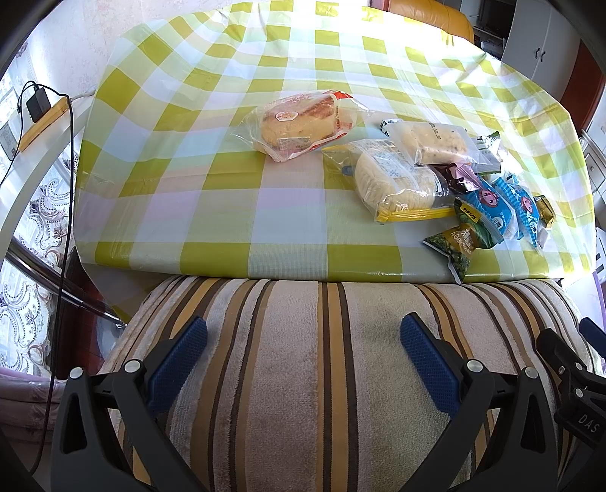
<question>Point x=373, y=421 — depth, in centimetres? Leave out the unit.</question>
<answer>7.0</answer>
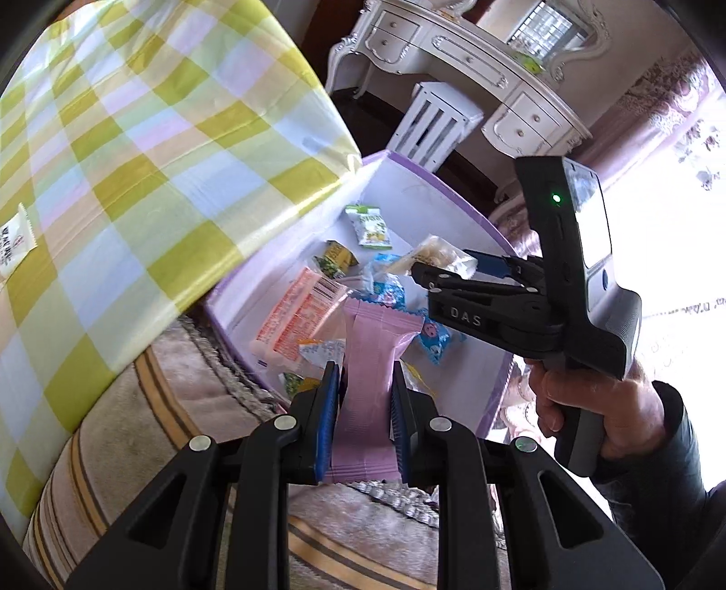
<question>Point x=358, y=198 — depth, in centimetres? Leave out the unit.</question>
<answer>39.8</answer>
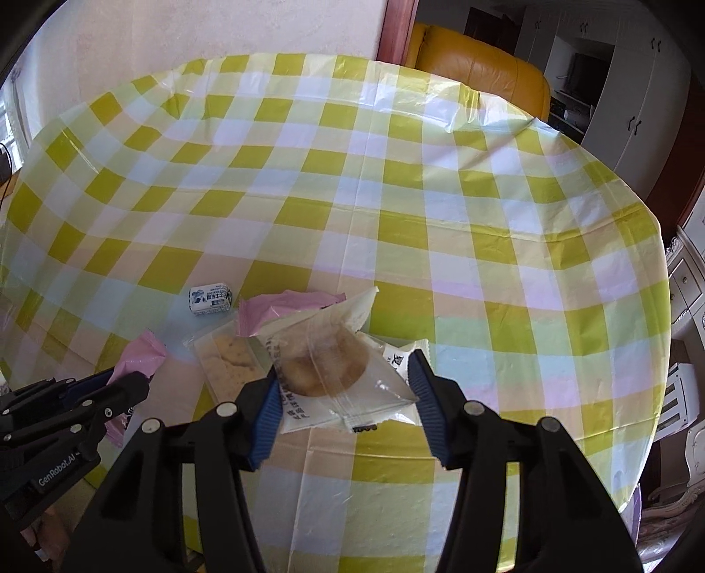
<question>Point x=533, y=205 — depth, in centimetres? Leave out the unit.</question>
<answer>31.3</answer>
